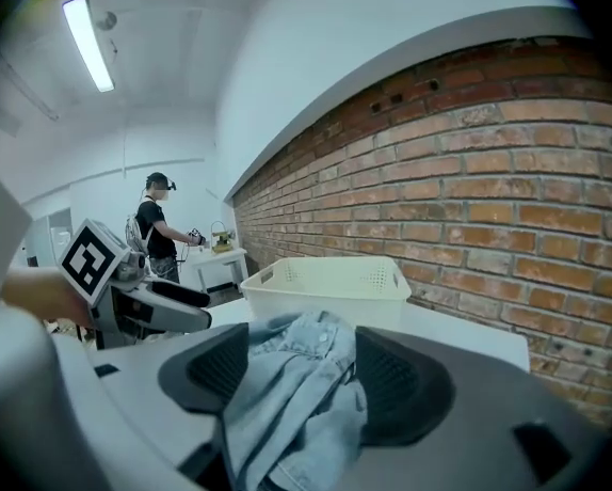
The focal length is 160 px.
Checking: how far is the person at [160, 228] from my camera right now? 1.032 m.
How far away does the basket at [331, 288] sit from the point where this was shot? 0.530 m.
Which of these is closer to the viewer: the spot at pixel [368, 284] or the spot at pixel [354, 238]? The spot at pixel [368, 284].
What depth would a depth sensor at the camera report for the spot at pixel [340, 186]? 0.614 m.
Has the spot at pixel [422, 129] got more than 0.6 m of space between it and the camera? Nope.
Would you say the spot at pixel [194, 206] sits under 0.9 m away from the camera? Nope.
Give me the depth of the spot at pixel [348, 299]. 0.266 m.
